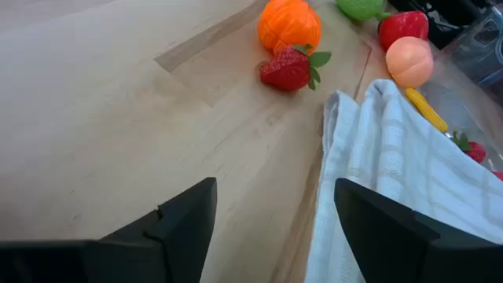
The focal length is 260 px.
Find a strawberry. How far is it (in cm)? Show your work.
Position in the image: (288, 73)
Edges: (272, 59), (319, 75)
Apparent size = √((319 - 272)² + (75 - 59)²) = 50 px
Physical size ≈ 3.6 cm
Depth = focal length × physical size / apparent size = 260 × 3.6 / 50 = 18.7 cm
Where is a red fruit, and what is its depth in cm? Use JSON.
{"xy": [405, 23], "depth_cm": 32.6}
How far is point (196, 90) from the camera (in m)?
0.151
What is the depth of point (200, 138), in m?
0.136
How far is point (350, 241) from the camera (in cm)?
9.2
